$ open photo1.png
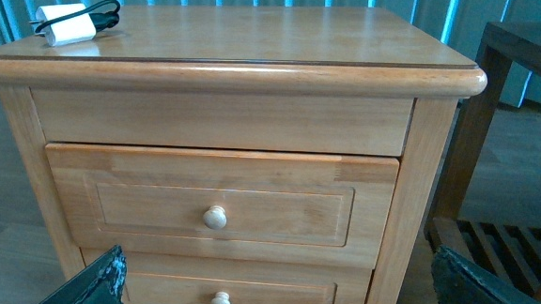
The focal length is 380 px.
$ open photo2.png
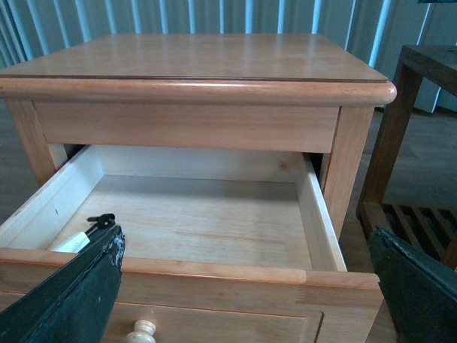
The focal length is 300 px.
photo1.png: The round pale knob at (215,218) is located 12 in from the end effector's fingertips.
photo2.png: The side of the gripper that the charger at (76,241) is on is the left.
